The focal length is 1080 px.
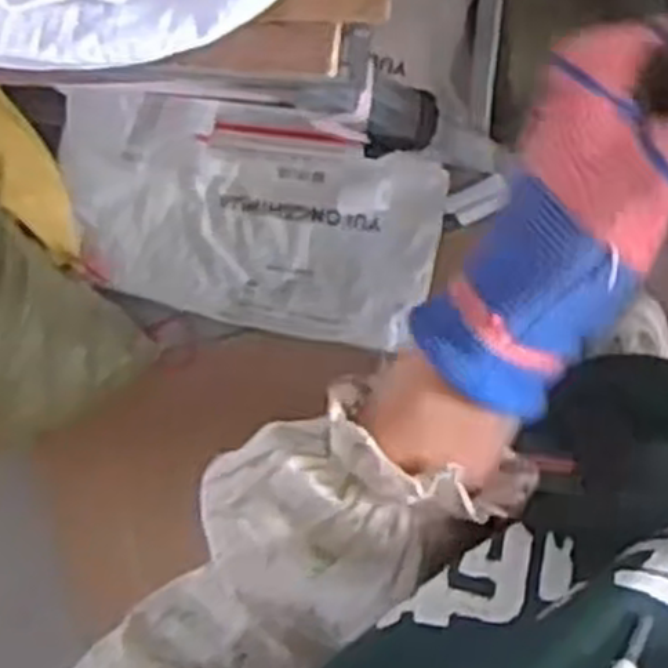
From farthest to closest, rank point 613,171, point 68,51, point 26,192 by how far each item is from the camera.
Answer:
point 26,192 > point 68,51 > point 613,171

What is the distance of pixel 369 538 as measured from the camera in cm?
35.8

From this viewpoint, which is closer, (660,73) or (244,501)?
(660,73)

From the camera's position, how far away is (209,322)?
159.7 centimetres

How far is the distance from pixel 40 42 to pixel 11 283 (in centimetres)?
88.2

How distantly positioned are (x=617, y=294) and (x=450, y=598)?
3.93 inches

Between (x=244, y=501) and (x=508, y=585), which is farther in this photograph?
(x=244, y=501)

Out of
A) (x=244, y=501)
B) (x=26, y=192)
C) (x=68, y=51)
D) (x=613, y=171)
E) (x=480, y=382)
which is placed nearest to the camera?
(x=613, y=171)

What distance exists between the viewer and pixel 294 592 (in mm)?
351

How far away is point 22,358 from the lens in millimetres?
1382

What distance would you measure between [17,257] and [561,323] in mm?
1147

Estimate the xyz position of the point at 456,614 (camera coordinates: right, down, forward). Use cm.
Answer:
(3.5, 7.9, 31.2)

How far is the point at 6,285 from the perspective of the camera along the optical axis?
1349 millimetres

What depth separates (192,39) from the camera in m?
0.52

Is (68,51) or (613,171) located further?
(68,51)

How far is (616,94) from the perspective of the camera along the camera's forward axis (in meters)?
0.30

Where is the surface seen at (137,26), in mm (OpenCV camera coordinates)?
(-92, -145, 513)

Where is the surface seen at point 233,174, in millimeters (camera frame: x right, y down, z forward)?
(-132, -215, 1460)

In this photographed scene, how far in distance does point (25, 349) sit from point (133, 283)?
221 mm

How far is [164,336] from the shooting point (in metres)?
1.59

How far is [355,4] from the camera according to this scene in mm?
552

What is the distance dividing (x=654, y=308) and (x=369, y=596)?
1023 millimetres

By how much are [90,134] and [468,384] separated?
1.18 meters
